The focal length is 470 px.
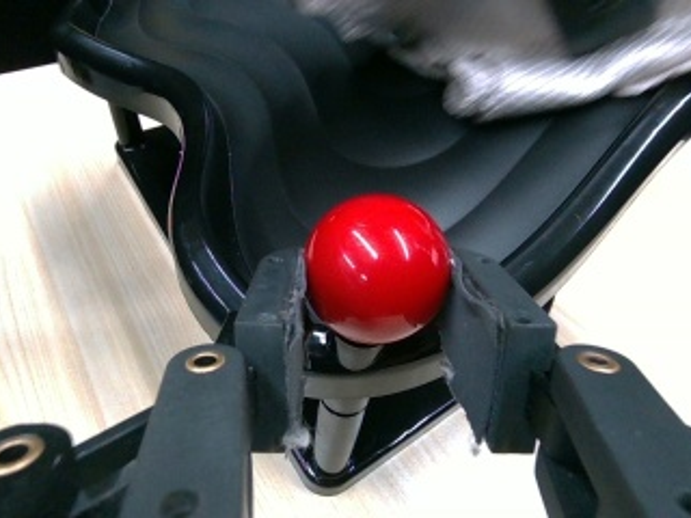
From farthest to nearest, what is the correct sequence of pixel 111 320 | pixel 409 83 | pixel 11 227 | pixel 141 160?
1. pixel 141 160
2. pixel 11 227
3. pixel 111 320
4. pixel 409 83

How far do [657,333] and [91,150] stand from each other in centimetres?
39.4

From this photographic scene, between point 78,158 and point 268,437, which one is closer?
point 268,437

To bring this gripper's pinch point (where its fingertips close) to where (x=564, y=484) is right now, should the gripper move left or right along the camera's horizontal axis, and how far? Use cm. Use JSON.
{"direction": "right", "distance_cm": 2.5}

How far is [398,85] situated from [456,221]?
0.07 m

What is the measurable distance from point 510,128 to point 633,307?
197 millimetres

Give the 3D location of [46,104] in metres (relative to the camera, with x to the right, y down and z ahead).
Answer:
(-0.241, -0.124, 0.368)

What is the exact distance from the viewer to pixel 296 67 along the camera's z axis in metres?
0.18

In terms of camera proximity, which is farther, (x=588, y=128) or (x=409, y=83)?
(x=409, y=83)

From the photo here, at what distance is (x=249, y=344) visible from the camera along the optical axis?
7.2cm

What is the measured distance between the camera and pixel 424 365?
0.11 m

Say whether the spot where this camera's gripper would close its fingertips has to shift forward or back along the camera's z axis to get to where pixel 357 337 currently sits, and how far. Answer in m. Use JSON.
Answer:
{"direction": "back", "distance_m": 0.024}

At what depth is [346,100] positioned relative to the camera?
7.21 inches

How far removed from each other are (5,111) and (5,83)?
0.04 metres

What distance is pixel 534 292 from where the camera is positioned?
0.11 meters

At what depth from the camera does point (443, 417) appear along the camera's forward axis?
22.9 cm

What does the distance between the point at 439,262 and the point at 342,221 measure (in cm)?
1.9

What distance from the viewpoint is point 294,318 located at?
7.8 centimetres

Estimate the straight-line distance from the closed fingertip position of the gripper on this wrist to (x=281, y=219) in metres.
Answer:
0.06

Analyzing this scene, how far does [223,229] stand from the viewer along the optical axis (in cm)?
14.1

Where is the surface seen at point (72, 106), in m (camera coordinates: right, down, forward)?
(-0.220, -0.123, 0.370)

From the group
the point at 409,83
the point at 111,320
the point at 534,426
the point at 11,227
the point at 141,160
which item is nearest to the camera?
the point at 534,426

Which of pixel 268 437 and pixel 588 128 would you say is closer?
pixel 268 437

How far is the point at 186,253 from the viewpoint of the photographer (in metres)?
0.13

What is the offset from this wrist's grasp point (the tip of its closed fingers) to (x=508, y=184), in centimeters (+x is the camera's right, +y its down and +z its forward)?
(4.4, -3.1, 3.2)

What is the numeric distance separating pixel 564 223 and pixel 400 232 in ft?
0.20

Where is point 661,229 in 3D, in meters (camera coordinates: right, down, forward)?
(0.226, -0.021, 0.339)
